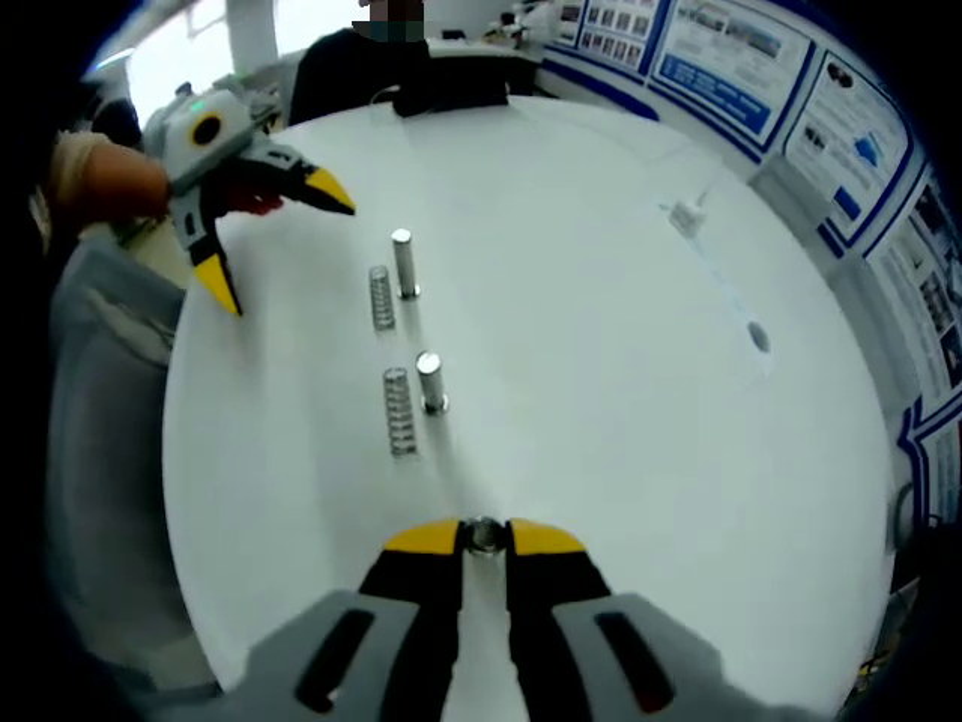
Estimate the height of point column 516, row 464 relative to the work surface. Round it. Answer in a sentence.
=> Measured up from the work surface, point column 516, row 464 is at 0 centimeters.
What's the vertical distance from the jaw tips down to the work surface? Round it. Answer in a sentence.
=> To bring its tips level with the work surface, the hand must descend 5 centimeters.
